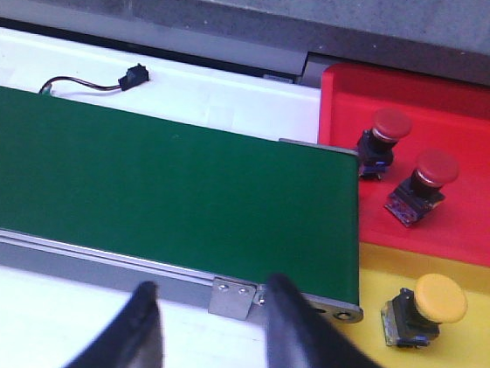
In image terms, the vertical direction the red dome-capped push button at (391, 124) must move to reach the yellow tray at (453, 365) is down.
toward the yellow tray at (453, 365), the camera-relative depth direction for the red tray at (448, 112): closer
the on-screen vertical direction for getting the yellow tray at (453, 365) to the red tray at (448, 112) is up
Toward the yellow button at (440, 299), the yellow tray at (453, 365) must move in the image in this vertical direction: up.
